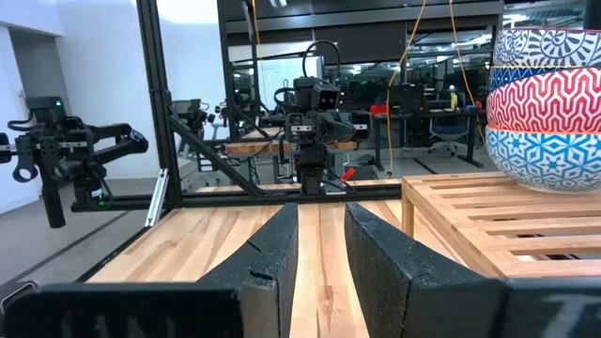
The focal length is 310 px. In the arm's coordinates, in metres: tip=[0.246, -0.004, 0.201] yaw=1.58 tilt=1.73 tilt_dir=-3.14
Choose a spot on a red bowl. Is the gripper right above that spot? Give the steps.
Red bowl: at (549, 102)
Going straight down, the gripper lands: below the image
Error right in the image ≈ 0.184 m
Error up in the image ≈ 0.135 m
Image right, in the arm's axes = (cos(yaw), sin(yaw)) = (cos(1.58), sin(1.58)) = (-0.009, 1.000)
Image up, in the arm's axes = (-sin(yaw), cos(yaw)) = (-1.000, -0.009)
Move = error right × image right + error up × image up = 0.184 × (-0.009, 1.000) + 0.135 × (-1.000, -0.009) = (-0.137, 0.183) m
Goal = tip + move = (0.246, -0.004) + (-0.137, 0.183) = (0.109, 0.179) m
Distance to move = √((-0.137)² + 0.183²) = 0.229 m
Lined up (within 0.02 m)? 0.229 ≥ 0.02, so no
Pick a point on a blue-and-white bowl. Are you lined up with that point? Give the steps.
Blue-and-white bowl: at (551, 161)
Going straight down, the gripper lands: below the image
Error right in the image ≈ 0.193 m
Error up in the image ≈ 0.138 m
Image right, in the arm's axes = (cos(yaw), sin(yaw)) = (cos(1.58), sin(1.58)) = (-0.009, 1.000)
Image up, in the arm's axes = (-sin(yaw), cos(yaw)) = (-1.000, -0.009)
Move = error right × image right + error up × image up = 0.193 × (-0.009, 1.000) + 0.138 × (-1.000, -0.009) = (-0.140, 0.192) m
Goal = tip + move = (0.246, -0.004) + (-0.140, 0.192) = (0.106, 0.188) m
Distance to move = √((-0.140)² + 0.192²) = 0.238 m
Lined up (within 0.02 m)? 0.238 ≥ 0.02, so no
